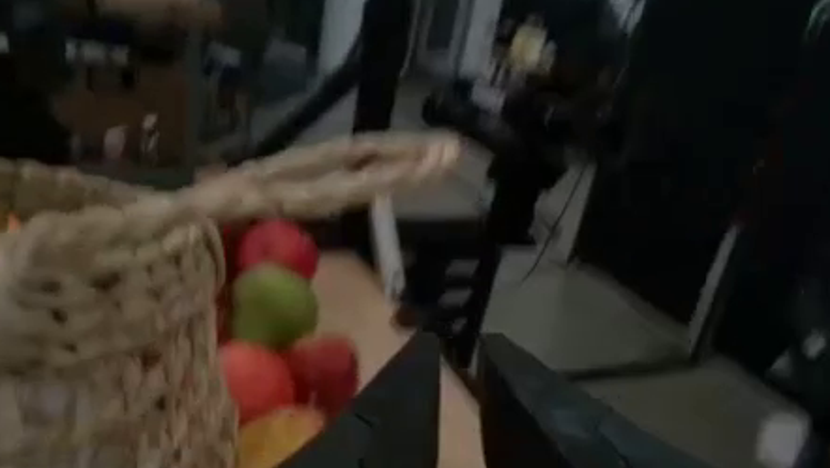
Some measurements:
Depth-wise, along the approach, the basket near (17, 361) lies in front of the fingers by 4.4 centimetres.
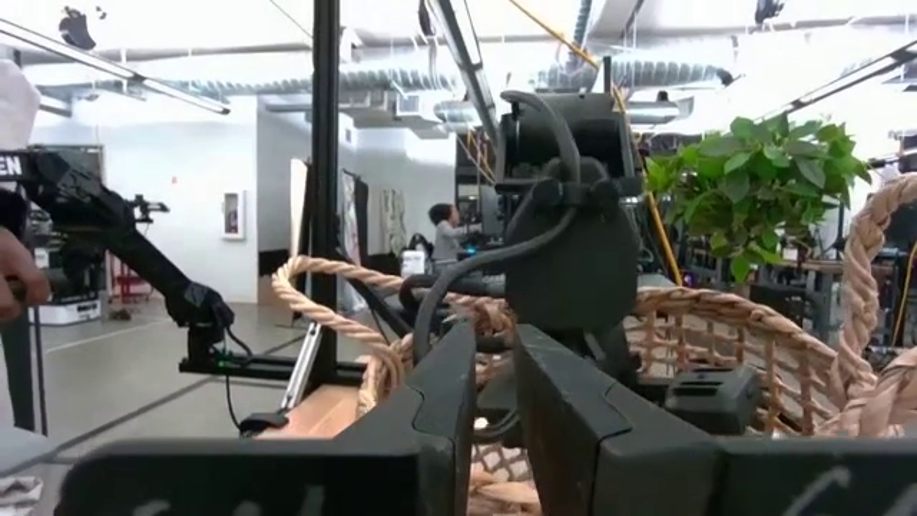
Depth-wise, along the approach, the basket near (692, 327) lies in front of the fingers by 21.5 centimetres.
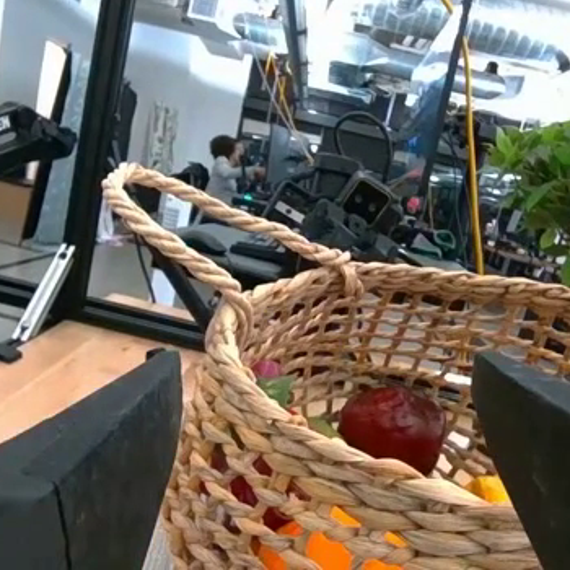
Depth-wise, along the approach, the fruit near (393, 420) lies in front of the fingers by 26.0 centimetres.
